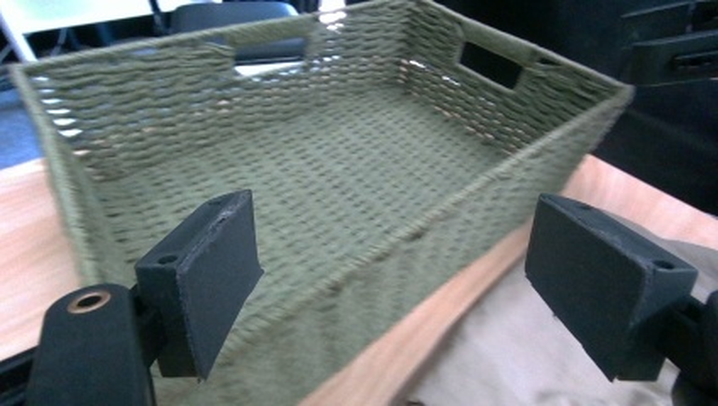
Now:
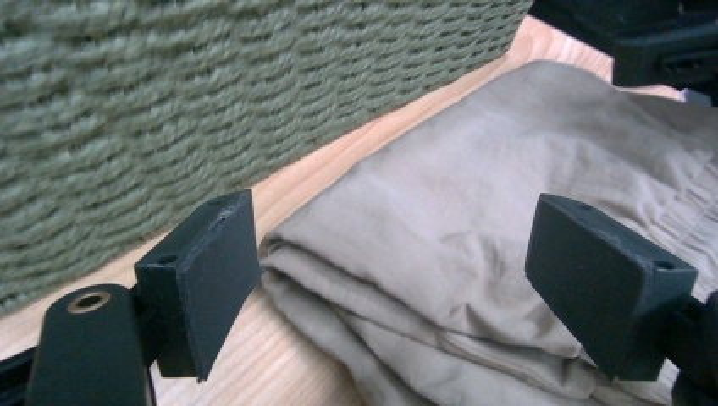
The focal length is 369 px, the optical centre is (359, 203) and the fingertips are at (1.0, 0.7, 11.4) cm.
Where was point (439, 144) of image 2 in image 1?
[522, 305]
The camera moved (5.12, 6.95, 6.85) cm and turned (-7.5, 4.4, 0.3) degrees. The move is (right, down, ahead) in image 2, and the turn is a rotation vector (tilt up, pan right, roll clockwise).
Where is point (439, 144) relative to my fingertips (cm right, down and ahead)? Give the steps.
Same point in image 1: (522, 305)
Lens distortion: small
With the camera's turn undone = (522, 305) rotated by (7.5, -4.4, -0.3) degrees = (486, 252)
Shift in y = 252 - 144 = 108 px
Pixels from centre = 252 - 203 = 49 px
Depth = (focal length · move down - pixels from centre · move ahead) / shift = (369 · 6.95 - 49 · 6.85) / 108 = (2564.55 - 335.65) / 108 = 2228.9 / 108 = 20.6 cm
Right of the camera = (x - centre x) · depth / focal length = (439 - 359) · 20.6 / 369 = 4.5 cm
Down from the camera = (y - centre y) · depth / focal length = (144 - 203) · 20.6 / 369 = -3.3 cm
From the fingertips = (right, down, depth) - fingertips = (4.5, -3.3, 20.6) - (1.0, 0.7, 11.4) = (3.5, -4.0, 9.2) cm
Between the fingers? no
